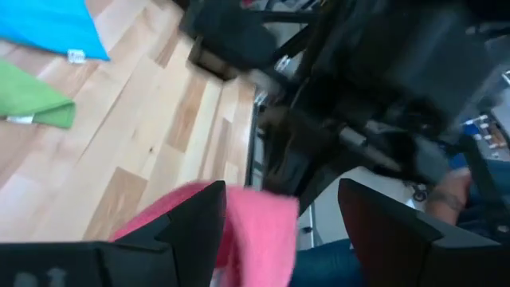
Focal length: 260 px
Query: What is the full left/right, up/down, forward/back move of the jaws toward the blue towel at x=45, y=24? Measure in centimeters. Just the number. Positive means right and up and forward.
Result: -30.4, 9.3, 29.0
Query: In the end effector's frame, what is the left/right and up/down move toward the white label at x=75, y=54? Measure in centimeters. Just the number. Count right and up as positive.
Result: -27.2, 5.4
Query: Can you confirm the green towel at x=30, y=100 lies to the right of the end effector? Answer yes or no.
Result: no
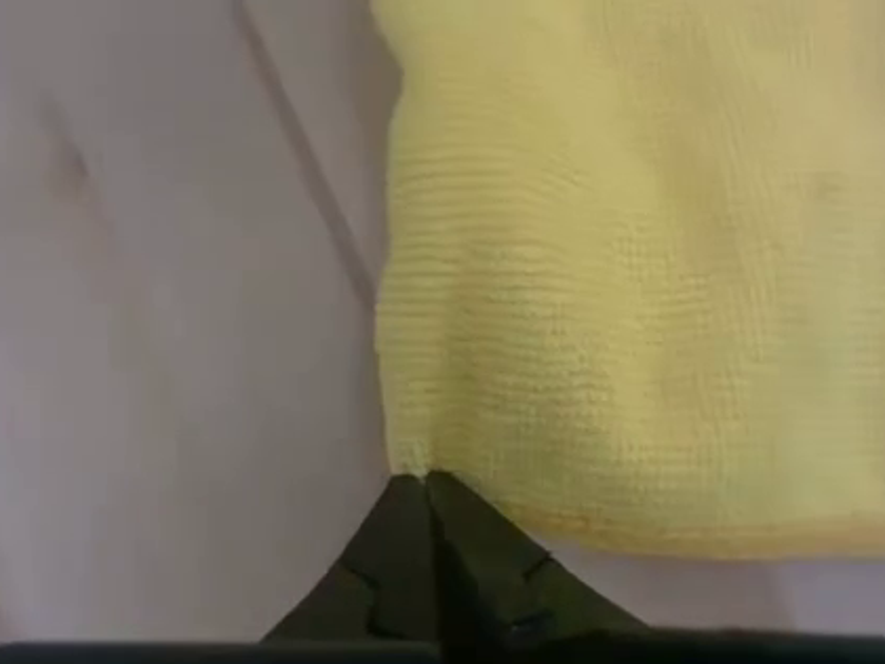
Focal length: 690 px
Query: What is the full left/right, up/down, forward/back move of the jaws toward the yellow cloth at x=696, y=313? Measure in centimeters. Just the number. Use signs: + is right and up and forward.
Result: 4.2, 2.9, 0.5
